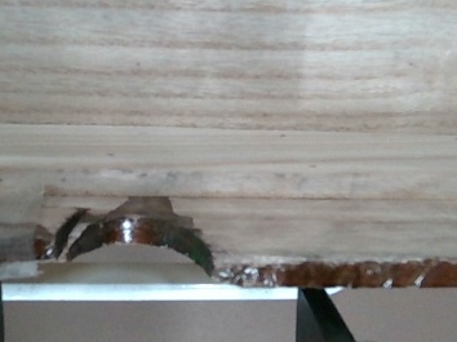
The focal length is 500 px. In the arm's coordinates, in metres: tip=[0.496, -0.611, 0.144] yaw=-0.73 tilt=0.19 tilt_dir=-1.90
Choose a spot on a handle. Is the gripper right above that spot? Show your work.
Handle: at (88, 287)
Going straight down, the gripper lands at: (147, 253)
Error right in the picture ~ -0.019 m
Error up in the picture ~ 0.011 m (measured parallel to the ground, though from here the point appears below the landing spot)
Picture right, in the arm's axes = (cos(yaw), sin(yaw)) = (cos(-0.73), sin(-0.73)) = (0.745, -0.667)
Picture up, in the arm's axes = (-sin(yaw), cos(yaw)) = (0.667, 0.745)
Move = error right * picture right + error up * picture up = -0.019 * (0.745, -0.667) + 0.011 * (0.667, 0.745) = (-0.007, 0.021) m
Goal = tip + move = (0.496, -0.611) + (-0.007, 0.021) = (0.489, -0.590) m
Length of the move = sqrt((-0.007)**2 + 0.021**2) = 0.022 m
Lined up (within 0.02 m)? 0.022 >= 0.02, so no
